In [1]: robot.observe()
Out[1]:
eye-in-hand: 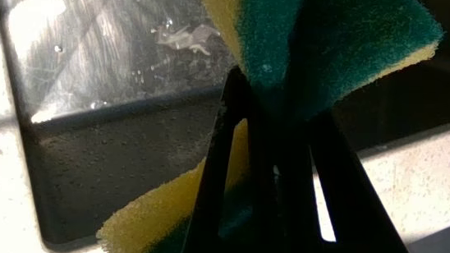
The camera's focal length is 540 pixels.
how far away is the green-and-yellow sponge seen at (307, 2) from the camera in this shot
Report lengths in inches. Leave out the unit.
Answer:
4.1
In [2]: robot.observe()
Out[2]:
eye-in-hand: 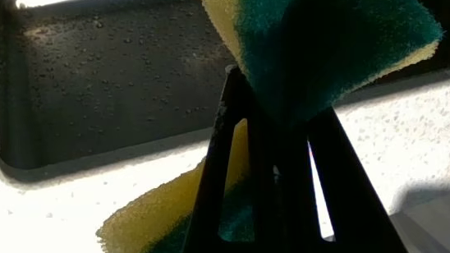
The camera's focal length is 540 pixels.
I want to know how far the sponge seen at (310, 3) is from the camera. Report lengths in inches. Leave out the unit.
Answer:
4.1
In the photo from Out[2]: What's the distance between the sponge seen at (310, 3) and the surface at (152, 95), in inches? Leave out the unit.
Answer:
9.6
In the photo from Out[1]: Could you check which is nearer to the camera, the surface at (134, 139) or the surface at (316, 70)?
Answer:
surface at (316, 70)
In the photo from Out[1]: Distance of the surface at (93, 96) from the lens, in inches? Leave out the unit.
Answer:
21.4
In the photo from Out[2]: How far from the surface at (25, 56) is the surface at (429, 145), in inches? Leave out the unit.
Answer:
11.4
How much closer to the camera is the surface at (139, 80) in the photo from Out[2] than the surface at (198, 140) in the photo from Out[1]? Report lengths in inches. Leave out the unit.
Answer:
5.7
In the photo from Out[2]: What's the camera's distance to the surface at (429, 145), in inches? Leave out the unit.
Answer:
14.3
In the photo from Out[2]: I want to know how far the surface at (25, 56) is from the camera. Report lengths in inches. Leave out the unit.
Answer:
14.9
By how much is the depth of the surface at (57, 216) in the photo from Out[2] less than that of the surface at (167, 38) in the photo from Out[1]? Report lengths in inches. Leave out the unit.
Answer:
11.6
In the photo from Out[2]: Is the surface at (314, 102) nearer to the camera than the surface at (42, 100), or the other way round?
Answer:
surface at (314, 102)
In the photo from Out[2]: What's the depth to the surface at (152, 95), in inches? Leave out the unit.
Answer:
13.4
